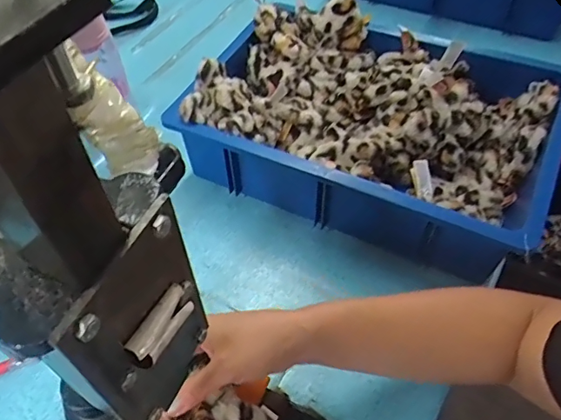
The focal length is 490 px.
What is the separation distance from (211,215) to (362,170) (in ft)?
0.703

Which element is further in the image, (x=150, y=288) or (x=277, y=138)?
(x=277, y=138)

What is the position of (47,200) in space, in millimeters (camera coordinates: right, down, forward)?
(-75, -3, 153)

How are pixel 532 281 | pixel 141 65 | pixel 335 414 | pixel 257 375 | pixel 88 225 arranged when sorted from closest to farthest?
pixel 88 225 → pixel 257 375 → pixel 335 414 → pixel 141 65 → pixel 532 281

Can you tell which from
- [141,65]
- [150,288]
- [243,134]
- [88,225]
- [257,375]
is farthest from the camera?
[141,65]

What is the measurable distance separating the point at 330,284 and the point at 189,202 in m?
0.229

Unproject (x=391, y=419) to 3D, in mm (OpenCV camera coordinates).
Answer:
(111, 210, 484)

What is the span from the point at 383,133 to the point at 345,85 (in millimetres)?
106

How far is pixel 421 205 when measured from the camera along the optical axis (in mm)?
537

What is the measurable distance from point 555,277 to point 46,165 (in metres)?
1.492

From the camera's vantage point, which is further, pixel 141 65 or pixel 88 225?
pixel 141 65

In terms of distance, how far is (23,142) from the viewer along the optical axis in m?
0.137

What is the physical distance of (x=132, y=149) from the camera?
288mm

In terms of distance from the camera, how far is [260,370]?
38.0 cm

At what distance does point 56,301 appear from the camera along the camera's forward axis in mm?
182

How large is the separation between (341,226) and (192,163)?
0.226 meters

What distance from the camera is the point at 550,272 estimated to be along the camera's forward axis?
137.9 centimetres

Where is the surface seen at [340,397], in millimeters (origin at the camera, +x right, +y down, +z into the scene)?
(61, 193, 494)

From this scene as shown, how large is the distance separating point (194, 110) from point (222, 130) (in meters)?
0.044

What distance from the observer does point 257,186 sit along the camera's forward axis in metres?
0.650

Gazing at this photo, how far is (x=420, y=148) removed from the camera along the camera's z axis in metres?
0.646

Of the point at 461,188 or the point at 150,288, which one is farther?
the point at 461,188

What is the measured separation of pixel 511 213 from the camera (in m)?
0.626
